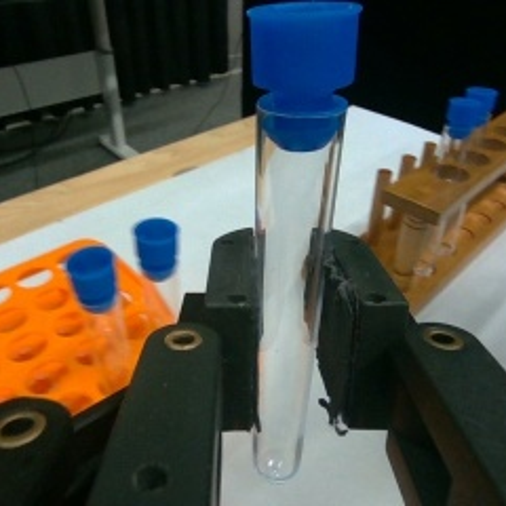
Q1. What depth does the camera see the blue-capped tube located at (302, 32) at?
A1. Depth: 5.5cm.

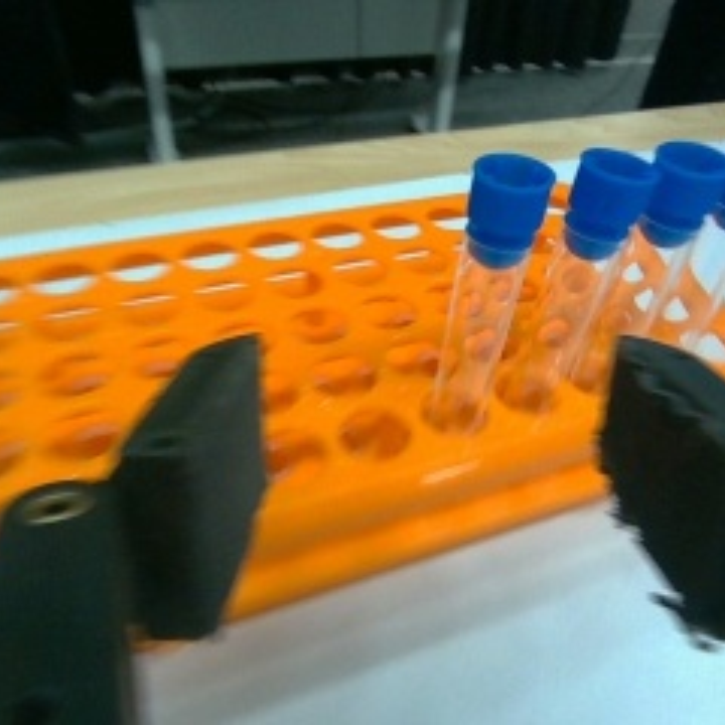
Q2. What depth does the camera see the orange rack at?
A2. Depth: 18.8cm.

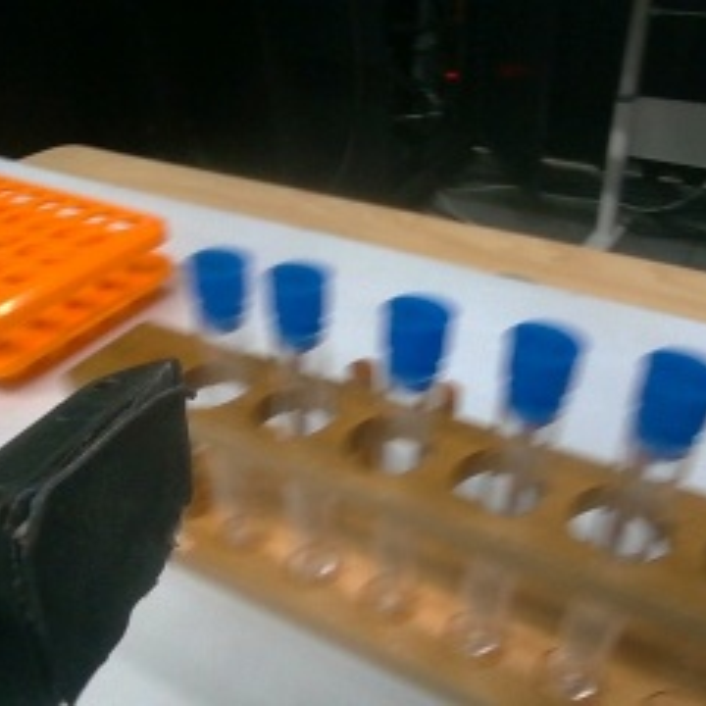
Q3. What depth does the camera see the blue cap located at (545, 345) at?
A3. Depth: 13.3cm.

